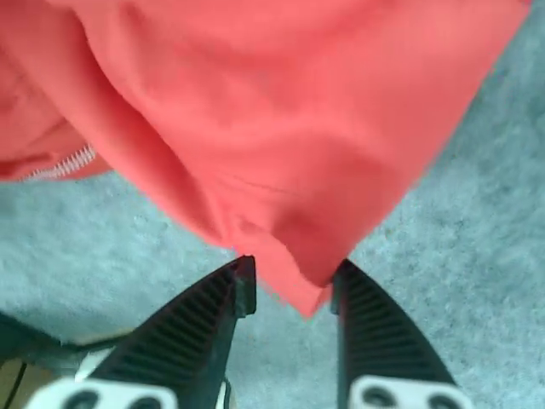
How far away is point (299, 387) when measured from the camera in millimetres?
268

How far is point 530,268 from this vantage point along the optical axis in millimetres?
200

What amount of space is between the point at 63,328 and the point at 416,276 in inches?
8.88

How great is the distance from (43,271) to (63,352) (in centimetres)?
7.4

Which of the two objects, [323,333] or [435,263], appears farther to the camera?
[323,333]

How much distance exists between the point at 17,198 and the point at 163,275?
8.5cm

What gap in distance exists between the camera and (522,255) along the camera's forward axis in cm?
19.5

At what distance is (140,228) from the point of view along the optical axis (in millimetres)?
204

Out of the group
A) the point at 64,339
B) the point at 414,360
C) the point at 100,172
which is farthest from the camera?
the point at 64,339

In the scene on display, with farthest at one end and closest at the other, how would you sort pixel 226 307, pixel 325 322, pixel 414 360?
pixel 325 322, pixel 226 307, pixel 414 360

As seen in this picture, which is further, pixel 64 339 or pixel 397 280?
pixel 64 339

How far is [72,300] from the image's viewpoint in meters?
0.238

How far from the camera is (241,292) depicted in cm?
11.8

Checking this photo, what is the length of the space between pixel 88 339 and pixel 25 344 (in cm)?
4.5

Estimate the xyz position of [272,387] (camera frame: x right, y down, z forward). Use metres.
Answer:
(-0.006, 0.127, 0.269)

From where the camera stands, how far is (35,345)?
26.1 centimetres

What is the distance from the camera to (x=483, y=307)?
217mm

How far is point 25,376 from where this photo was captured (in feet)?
0.917

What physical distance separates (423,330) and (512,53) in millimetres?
157

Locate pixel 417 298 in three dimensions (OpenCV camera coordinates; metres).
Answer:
(0.077, 0.053, 0.217)

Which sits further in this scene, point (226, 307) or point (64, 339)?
point (64, 339)

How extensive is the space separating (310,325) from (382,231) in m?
0.080

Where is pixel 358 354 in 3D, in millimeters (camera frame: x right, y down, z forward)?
(18, 34, 87)
